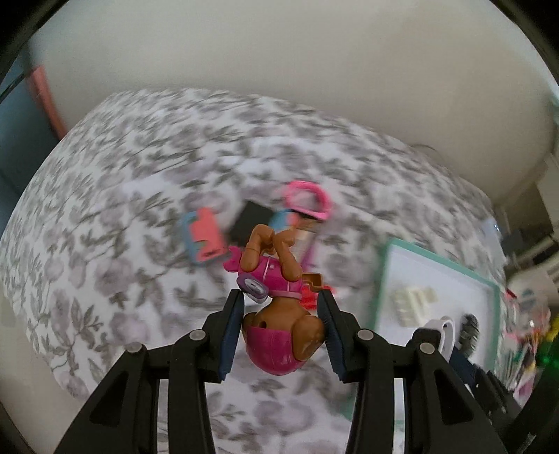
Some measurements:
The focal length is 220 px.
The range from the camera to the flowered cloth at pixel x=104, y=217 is 260 mm.
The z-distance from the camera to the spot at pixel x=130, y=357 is 58 mm.
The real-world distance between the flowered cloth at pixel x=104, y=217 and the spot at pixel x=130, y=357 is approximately 312 mm.
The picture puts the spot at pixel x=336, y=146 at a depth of 363 mm.
